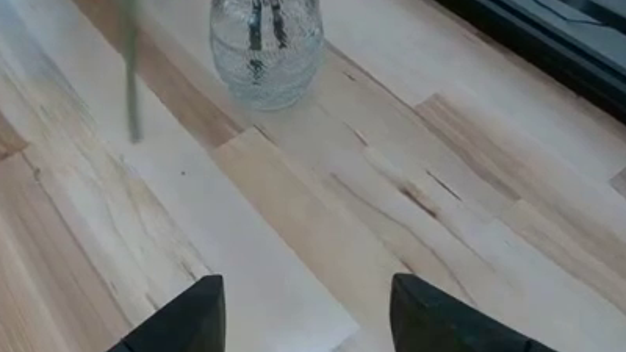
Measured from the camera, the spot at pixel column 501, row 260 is 29.8 cm away.
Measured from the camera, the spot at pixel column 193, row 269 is 28.7 cm away.
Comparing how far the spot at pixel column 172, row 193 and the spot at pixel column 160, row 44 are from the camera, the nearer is the spot at pixel column 172, row 193.
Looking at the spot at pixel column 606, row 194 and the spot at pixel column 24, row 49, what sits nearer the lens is the spot at pixel column 606, row 194.
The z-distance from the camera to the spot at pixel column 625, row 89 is 35.6 cm.
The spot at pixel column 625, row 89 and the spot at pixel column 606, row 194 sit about 7.8 cm from each other.
